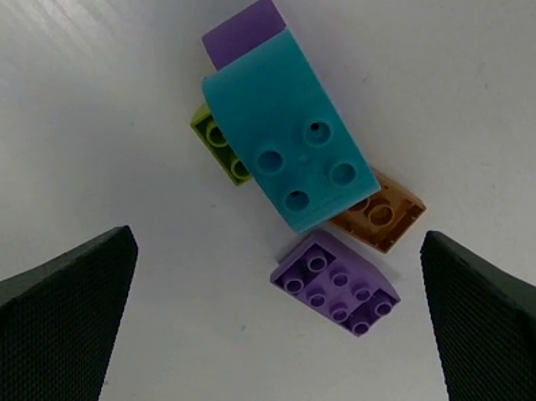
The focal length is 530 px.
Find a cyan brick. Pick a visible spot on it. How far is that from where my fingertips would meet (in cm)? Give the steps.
Where the fingertips would meet: pixel (275, 237), depth ≈ 14.9 cm
Cyan brick: pixel (288, 147), depth ≈ 15.3 cm
Forward = object depth - fingertip depth = 15.3 - 14.9 = 0.4 cm
Right of the fingertips ≈ 0.3 cm
Down from the fingertips ≈ -2.5 cm
Distance = √(forward² + right² + down²) = √(0.4² + 0.3² + (-2.5)²) = 2.5 cm
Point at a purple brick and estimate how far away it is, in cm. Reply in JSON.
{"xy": [335, 282], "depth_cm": 25.5}
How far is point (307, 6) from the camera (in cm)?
21.0
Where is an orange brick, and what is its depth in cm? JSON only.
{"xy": [386, 215], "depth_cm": 25.7}
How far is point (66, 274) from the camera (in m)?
0.108
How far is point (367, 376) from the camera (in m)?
0.319
